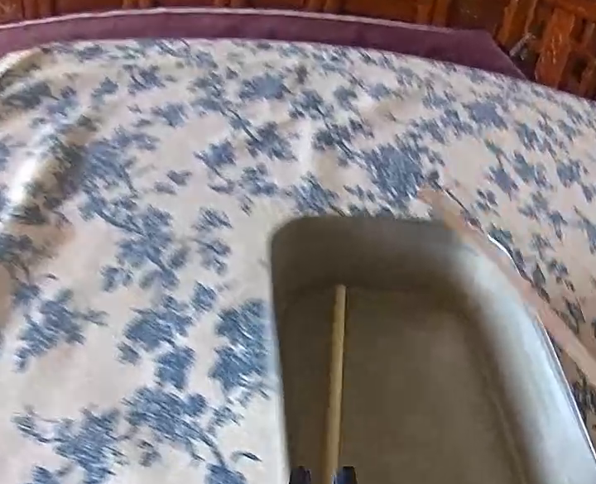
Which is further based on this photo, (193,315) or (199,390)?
(193,315)

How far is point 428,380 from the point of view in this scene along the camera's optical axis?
0.796 ft

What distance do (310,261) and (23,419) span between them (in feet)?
0.53

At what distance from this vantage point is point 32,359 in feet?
0.75

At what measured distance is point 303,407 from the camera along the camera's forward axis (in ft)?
0.73

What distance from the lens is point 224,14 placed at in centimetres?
105.7

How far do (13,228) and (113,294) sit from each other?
0.312 ft

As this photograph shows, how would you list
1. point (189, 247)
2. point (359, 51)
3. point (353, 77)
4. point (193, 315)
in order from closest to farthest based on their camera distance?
point (193, 315) < point (189, 247) < point (353, 77) < point (359, 51)

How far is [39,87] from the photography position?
1.529ft

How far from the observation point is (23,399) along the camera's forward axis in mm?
212

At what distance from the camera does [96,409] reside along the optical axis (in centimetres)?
21.3

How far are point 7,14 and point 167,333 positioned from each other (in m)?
1.27

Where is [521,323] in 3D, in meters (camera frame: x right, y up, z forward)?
(0.108, -0.036, 0.228)

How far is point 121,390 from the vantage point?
22.2 centimetres

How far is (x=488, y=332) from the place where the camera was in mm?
258

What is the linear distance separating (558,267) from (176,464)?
0.935 feet

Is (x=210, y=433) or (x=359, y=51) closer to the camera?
(x=210, y=433)

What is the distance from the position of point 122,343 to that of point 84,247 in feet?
0.27

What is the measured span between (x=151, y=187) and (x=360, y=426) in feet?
0.72

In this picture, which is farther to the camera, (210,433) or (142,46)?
(142,46)

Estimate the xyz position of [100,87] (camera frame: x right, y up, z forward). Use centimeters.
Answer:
(-19.3, 16.2, 46.6)

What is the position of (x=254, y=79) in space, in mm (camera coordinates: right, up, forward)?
(-44, 167, 500)

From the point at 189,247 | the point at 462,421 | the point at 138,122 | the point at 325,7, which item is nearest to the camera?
the point at 462,421
